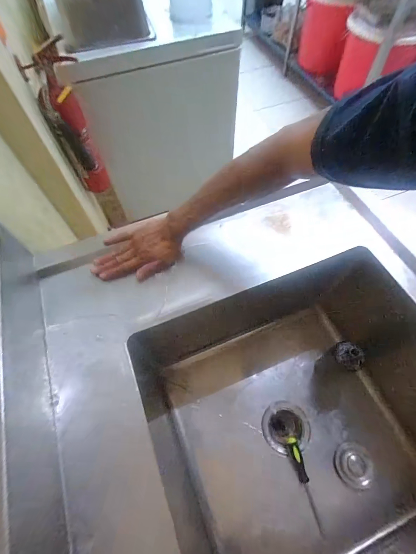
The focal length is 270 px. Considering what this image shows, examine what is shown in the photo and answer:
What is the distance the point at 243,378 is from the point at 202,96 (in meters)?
1.200

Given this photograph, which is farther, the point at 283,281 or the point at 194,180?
the point at 194,180

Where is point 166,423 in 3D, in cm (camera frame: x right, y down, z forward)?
(-9.8, 34.9, 63.7)

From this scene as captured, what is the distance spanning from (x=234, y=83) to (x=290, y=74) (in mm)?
1369

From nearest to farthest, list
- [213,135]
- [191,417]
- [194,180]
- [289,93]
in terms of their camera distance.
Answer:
[191,417]
[213,135]
[194,180]
[289,93]

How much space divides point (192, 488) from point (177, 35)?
1486mm

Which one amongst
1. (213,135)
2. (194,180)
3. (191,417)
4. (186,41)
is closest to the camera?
(191,417)

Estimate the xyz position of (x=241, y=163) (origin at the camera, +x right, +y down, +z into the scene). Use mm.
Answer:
(52, -175, 415)

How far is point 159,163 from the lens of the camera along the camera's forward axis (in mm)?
1456

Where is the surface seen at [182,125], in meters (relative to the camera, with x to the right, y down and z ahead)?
(-0.125, -0.748, 1.322)

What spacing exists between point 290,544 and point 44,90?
4.180 ft

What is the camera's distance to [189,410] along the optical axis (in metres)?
0.661

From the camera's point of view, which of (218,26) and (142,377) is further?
(218,26)

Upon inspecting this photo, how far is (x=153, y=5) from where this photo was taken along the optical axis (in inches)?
39.96

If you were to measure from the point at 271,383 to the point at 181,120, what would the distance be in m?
1.235

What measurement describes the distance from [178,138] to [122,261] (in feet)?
3.649

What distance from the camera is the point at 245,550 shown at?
20.80 inches

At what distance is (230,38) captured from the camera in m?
1.021

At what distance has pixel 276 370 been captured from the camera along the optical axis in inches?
28.26

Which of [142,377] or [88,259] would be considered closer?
[88,259]

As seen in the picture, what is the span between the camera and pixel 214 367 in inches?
27.96

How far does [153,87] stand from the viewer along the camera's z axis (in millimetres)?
1078

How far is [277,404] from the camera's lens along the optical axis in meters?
0.679
